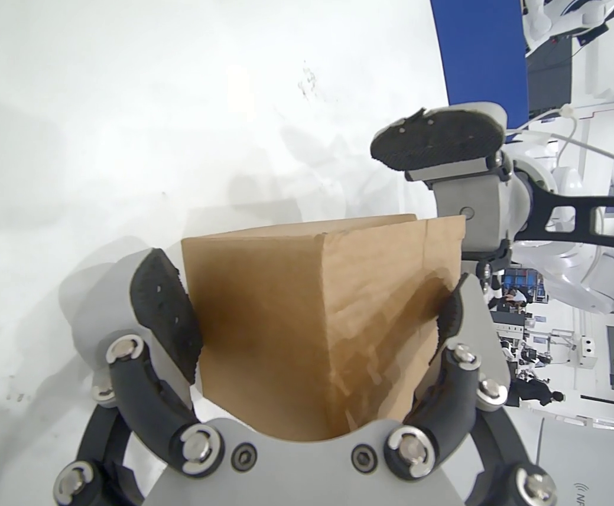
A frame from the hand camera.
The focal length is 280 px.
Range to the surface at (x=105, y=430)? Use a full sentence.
From the lens, the surface at (x=105, y=430) is about 2.9 in away.
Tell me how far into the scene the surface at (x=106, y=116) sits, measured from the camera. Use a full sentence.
The surface at (x=106, y=116) is at a depth of 4.1 in.
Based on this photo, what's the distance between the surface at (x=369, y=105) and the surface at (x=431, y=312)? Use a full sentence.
The distance separating the surface at (x=369, y=105) and the surface at (x=431, y=312) is roughly 8.9 in.
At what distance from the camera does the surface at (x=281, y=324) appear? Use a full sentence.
The surface at (x=281, y=324) lies at roughly 3.5 in from the camera.
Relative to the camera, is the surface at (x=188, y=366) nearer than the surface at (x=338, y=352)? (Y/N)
N
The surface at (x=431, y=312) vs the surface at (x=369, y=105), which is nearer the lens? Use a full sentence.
Of the surface at (x=431, y=312) and the surface at (x=369, y=105), the lower depth value goes to the surface at (x=431, y=312).
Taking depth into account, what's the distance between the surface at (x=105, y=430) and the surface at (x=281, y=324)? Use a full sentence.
From the surface at (x=105, y=430) to the surface at (x=281, y=324) it is 2.3 in.
